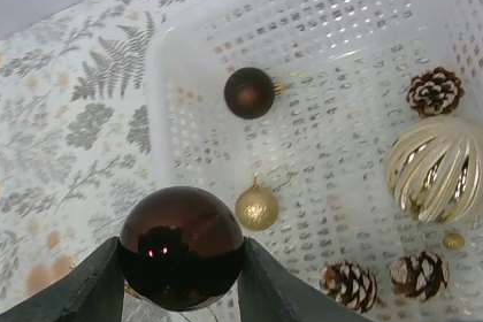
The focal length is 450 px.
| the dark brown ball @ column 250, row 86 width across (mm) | 45 |
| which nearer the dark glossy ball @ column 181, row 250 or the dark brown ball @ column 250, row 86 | dark glossy ball |
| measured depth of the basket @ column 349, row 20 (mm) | 398 |
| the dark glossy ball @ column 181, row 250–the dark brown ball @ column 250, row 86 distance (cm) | 30.9 |
